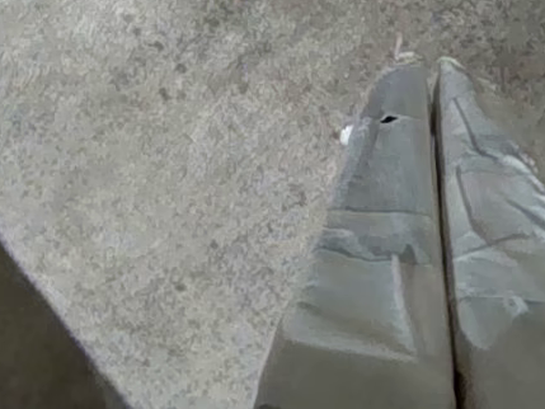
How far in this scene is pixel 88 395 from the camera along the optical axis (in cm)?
58.8

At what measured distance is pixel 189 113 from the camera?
536 millimetres

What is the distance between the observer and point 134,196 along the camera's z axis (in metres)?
0.552

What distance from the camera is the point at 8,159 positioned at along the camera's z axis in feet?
1.832

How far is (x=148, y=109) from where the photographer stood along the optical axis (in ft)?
1.768

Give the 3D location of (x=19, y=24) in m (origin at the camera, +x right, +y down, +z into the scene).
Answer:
(-0.163, -0.117, 0.538)

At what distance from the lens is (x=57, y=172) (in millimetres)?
556

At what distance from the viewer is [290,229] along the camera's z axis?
54.4cm

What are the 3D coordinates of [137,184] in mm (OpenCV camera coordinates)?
(-87, -14, 550)

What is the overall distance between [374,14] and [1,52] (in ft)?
0.796

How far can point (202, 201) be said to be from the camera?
0.547m

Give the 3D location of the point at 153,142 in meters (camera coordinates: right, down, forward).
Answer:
(-0.077, -0.041, 0.543)

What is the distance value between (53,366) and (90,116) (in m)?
0.175

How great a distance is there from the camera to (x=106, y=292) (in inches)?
22.41

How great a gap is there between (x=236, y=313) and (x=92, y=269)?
0.101 meters

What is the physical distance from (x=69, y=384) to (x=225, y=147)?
0.648ft
